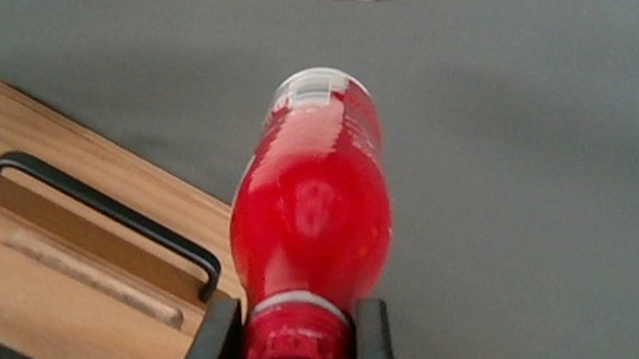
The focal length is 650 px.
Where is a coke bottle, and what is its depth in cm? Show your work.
Position in the image: (309, 230)
Opposite edges: (233, 260), (384, 260)
Size in pixels = 384 - 233 = 151 px
True size ≈ 4.3 cm
Depth = focal length · true size / size in pixels = 650 · 4.3 / 151 = 18.5 cm
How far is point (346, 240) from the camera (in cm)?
17.7
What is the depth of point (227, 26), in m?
0.506
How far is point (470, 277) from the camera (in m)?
0.596
